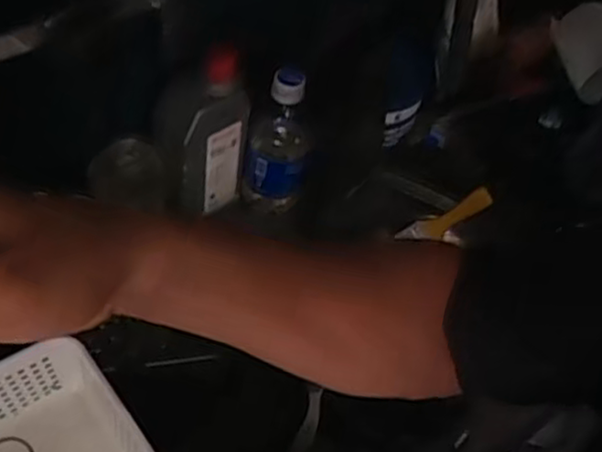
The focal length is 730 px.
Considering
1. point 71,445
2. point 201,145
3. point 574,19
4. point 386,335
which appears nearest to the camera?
point 386,335

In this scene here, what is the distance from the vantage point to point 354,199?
0.757 m

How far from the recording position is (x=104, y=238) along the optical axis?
0.278 meters

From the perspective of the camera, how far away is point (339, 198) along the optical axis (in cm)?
75.5

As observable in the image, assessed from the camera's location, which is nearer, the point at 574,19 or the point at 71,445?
the point at 71,445

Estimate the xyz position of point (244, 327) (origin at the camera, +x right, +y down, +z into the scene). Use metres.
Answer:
(-0.028, 0.050, 0.349)

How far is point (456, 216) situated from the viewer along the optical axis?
77.8cm

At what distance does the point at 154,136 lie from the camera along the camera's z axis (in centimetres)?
66.8

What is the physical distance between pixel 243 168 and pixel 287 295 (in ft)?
1.465

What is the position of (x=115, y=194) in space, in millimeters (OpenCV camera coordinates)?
(-173, -28, 671)

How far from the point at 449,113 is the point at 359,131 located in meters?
0.155

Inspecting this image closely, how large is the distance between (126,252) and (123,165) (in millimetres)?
428

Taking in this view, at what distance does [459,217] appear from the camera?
2.556 ft

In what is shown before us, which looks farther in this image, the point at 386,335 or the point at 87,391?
the point at 87,391

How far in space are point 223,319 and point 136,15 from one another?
1.090 ft

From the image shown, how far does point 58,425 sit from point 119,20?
323 millimetres

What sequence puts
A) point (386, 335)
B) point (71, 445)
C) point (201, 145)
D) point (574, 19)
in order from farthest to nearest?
point (574, 19)
point (201, 145)
point (71, 445)
point (386, 335)

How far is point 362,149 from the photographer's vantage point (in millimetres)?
731

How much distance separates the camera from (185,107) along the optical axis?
669mm

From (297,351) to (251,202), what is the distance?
16.95 inches

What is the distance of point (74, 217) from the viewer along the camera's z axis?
276 millimetres

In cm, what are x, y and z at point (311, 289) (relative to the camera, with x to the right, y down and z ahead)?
(0.4, 3.2, 35.3)
